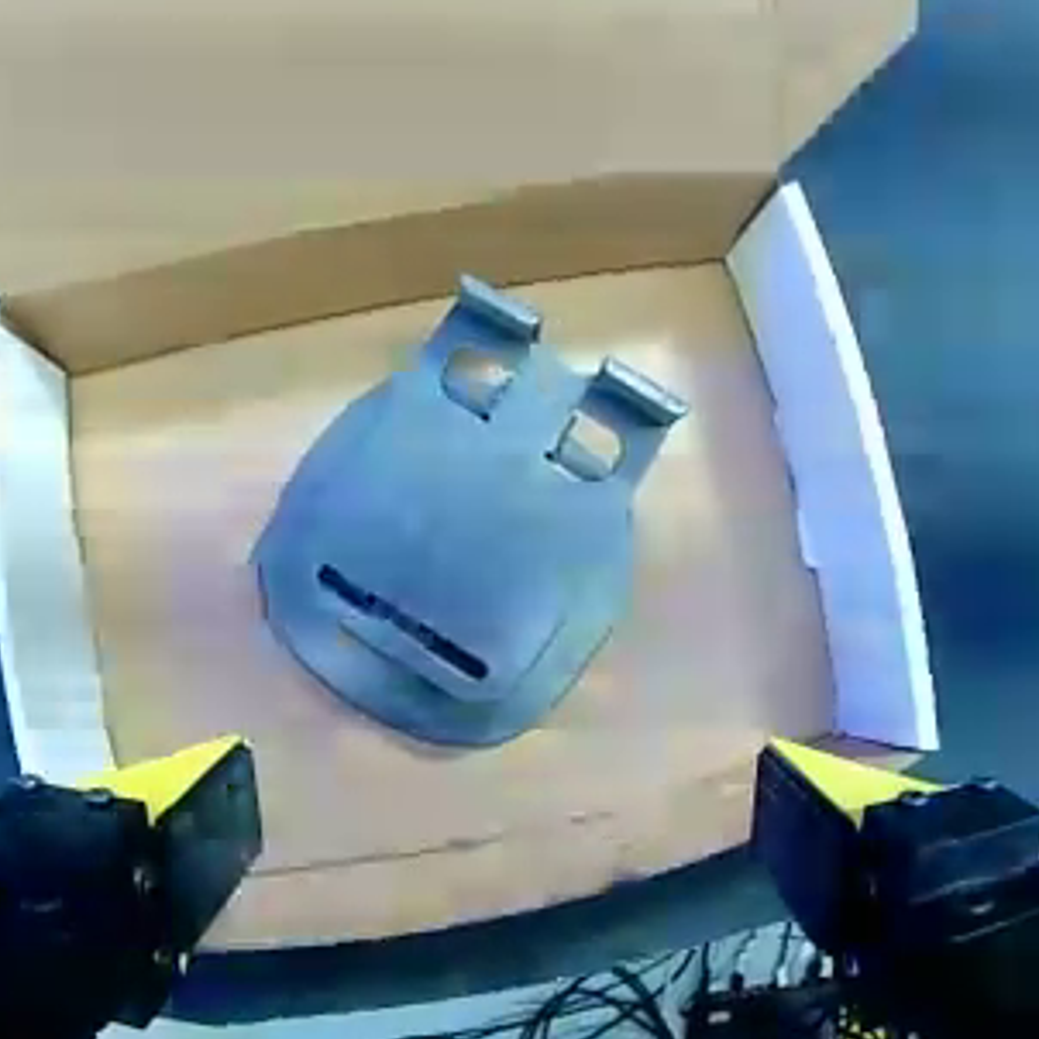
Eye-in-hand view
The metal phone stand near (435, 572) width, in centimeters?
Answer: 7.9
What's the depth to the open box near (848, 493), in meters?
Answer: 0.154
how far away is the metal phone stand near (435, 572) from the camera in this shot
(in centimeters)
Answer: 15.3
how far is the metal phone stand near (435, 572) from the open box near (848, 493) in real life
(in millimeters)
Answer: 94
